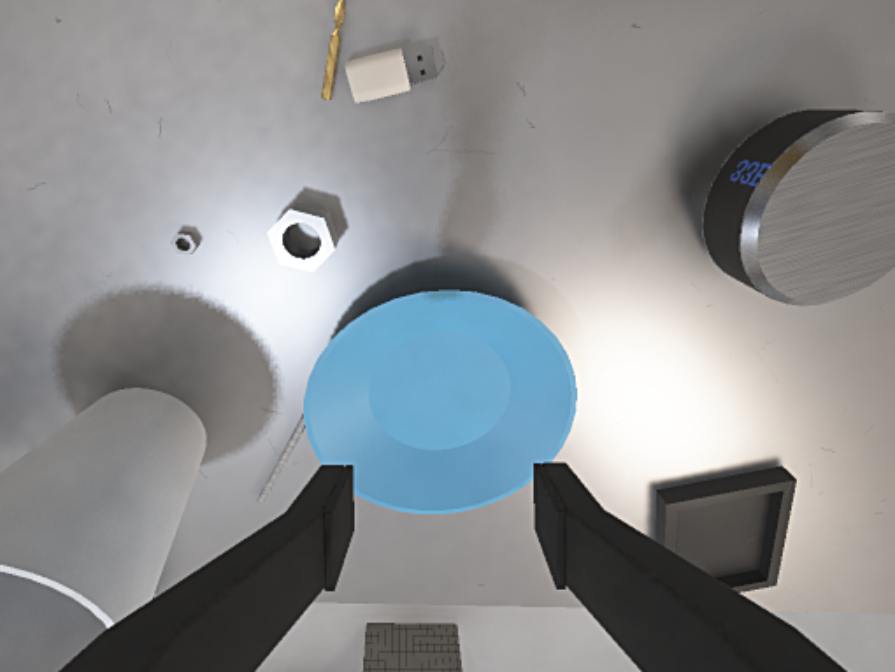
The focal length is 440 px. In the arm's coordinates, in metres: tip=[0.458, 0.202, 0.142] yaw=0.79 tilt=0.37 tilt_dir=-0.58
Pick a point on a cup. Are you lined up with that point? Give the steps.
Cup: at (51, 532)
Where the gripper would land: (426, 335)
Offset right in the picture ≈ -0.132 m
Offset up in the picture ≈ -0.020 m
Picture right, in the arm's axes = (cos(yaw), sin(yaw)) = (cos(0.79), sin(0.79)) = (0.704, 0.710)
Picture up, in the arm's axes = (-sin(yaw), cos(yaw)) = (-0.710, 0.704)
Move = offset right · picture right + offset up · picture up = -0.132 · (0.704, 0.710) + (-0.020) · (-0.710, 0.704) = (-0.079, -0.108) m
Target = tip + move = (0.458, 0.202) + (-0.079, -0.108) = (0.379, 0.094) m
Distance to move = √((-0.079)² + (-0.108)²) = 0.134 m
Lined up (within 0.02 m)? 0.134 ≥ 0.02, so no
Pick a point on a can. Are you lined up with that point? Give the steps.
Can: at (822, 202)
Where the gripper would land: (426, 335)
Offset right in the picture ≈ 0.164 m
Offset up in the picture ≈ 0.069 m
Picture right, in the arm's axes = (cos(yaw), sin(yaw)) = (cos(0.79), sin(0.79)) = (0.704, 0.710)
Picture up, in the arm's axes = (-sin(yaw), cos(yaw)) = (-0.710, 0.704)
Move = offset right · picture right + offset up · picture up = 0.164 · (0.704, 0.710) + 0.069 · (-0.710, 0.704) = (0.066, 0.165) m
Target = tip + move = (0.458, 0.202) + (0.066, 0.165) = (0.524, 0.367) m
Distance to move = √(0.066² + 0.165²) = 0.178 m
Lined up (within 0.02 m)? 0.178 ≥ 0.02, so no
